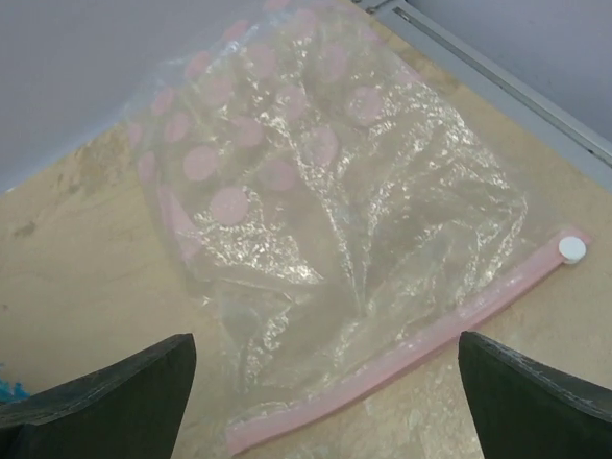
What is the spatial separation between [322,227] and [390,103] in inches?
3.80

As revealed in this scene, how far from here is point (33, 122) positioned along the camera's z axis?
46.6cm

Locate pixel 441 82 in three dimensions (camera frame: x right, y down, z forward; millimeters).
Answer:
(120, -129, 393)

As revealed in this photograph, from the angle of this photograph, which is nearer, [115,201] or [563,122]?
[563,122]

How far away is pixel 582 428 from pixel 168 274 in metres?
0.33

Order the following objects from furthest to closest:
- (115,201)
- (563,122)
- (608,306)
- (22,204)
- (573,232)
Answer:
(22,204), (115,201), (563,122), (573,232), (608,306)

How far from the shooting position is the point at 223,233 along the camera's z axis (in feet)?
0.98

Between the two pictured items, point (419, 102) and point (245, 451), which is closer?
point (245, 451)

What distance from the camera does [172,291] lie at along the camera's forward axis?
1.168 ft

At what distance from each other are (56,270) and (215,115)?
0.20 metres

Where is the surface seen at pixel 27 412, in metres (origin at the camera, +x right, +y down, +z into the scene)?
(-0.043, 0.029, 0.072)

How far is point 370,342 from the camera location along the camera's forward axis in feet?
0.96

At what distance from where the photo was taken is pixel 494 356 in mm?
110

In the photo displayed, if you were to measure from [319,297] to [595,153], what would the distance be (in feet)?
0.80

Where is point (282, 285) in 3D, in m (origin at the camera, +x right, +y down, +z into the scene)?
(-0.015, 0.036, 0.297)

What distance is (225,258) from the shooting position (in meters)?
0.30

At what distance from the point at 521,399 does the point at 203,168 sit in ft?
0.86

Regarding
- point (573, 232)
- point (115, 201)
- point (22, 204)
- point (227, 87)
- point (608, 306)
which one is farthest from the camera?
point (22, 204)

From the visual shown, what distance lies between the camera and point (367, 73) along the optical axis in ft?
1.02

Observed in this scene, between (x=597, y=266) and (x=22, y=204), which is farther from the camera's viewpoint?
(x=22, y=204)

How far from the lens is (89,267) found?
1.283 ft

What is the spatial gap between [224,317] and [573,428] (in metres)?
0.26

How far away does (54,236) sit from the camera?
0.42 m
